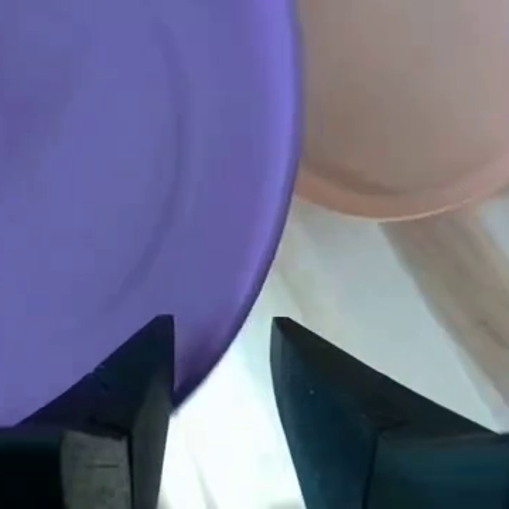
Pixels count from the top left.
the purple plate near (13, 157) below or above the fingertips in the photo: Above.
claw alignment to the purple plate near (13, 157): Left: 0.065 metres / up: 0.036 metres.
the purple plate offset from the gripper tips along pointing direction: 0.050 metres.
